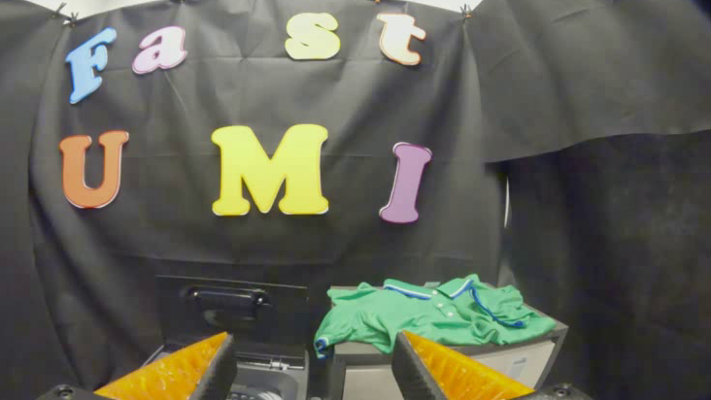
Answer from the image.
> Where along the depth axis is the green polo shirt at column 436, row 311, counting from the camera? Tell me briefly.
About 466 mm.
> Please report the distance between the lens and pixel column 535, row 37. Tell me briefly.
Around 689 mm.
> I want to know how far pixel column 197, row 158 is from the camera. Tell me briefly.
Depth: 907 mm.
